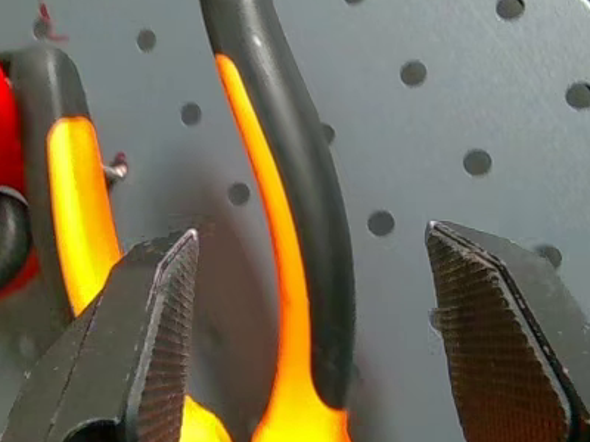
Kindly provide the distance between the surface at 326,151 and the surface at 372,171. Answer in centimeters.
Approximately 3.6 cm
Range to the surface at 345,27? Answer in centimeters.
Approximately 13.7 cm
between the surface at 151,159 and the surface at 326,151 which is further from camera
The surface at 151,159
Say the depth of the surface at 531,400. Answer in centimeters.
Approximately 6.9 cm
